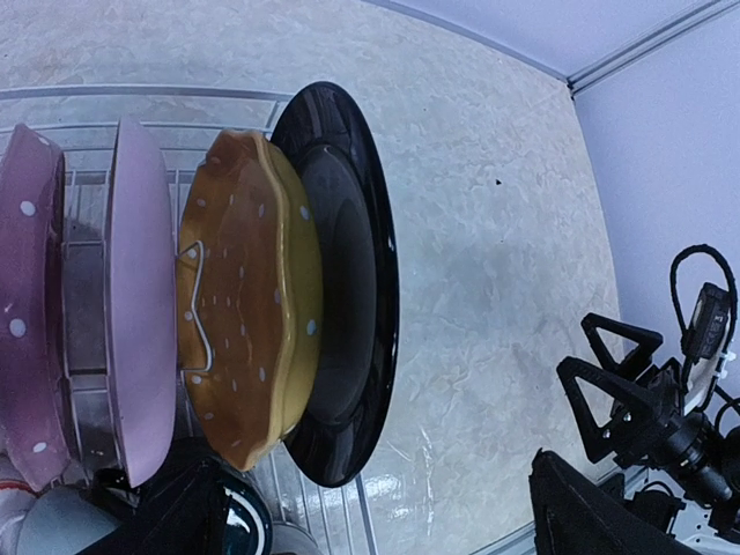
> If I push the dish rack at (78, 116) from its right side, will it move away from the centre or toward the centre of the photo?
Away from the centre.
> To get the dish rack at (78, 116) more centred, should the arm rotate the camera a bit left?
Yes.
